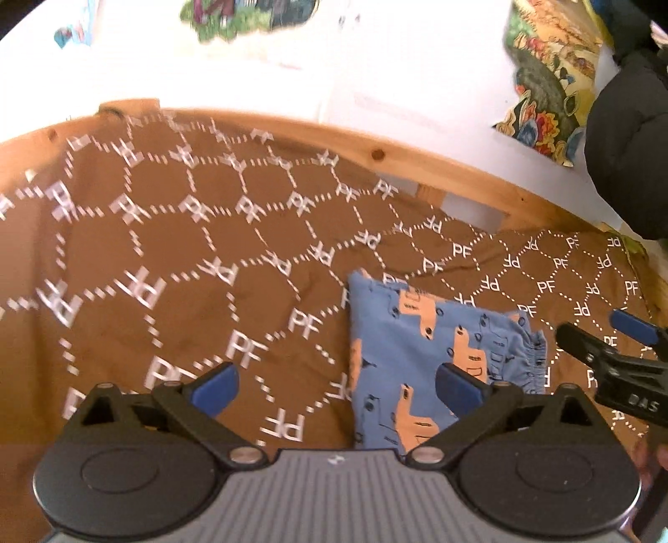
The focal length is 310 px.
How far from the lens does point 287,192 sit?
0.371 metres

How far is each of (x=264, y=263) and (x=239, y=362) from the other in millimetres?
102

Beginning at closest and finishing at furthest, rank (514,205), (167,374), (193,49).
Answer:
(167,374) → (193,49) → (514,205)

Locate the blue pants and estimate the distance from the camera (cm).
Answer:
(409,368), 27.1 cm

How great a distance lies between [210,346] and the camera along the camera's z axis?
8.88 inches

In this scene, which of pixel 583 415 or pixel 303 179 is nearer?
pixel 583 415

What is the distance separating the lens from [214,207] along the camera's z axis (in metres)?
0.291

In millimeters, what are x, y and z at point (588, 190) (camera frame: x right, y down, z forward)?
(585, -234, 523)

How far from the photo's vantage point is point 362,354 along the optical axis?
0.267 metres

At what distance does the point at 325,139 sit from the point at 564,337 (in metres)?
0.399

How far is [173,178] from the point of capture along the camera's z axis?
0.264m

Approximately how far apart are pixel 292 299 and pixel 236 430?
138 mm

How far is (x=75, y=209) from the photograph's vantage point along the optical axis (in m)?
0.168

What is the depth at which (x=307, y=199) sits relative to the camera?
0.383m

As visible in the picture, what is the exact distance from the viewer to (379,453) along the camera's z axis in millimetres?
61

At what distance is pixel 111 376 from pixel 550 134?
2.497 feet

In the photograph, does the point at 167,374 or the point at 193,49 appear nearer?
the point at 167,374

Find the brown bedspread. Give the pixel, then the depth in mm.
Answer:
(188, 259), 239 mm

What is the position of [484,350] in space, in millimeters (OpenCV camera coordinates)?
(149, 61, 289)
